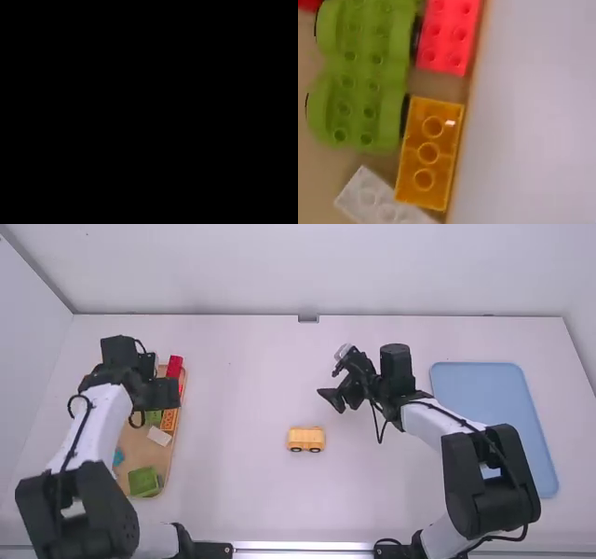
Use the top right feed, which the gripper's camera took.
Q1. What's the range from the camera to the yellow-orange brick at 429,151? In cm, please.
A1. 20.4 centimeters, roughly.

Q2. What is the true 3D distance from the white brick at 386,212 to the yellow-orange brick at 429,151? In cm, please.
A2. Looks like 5.1 centimeters.

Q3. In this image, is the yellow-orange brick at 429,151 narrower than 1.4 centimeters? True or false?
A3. false

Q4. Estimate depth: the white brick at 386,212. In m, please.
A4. Around 0.218 meters.

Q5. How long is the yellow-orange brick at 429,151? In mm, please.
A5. My estimate is 64 millimeters.

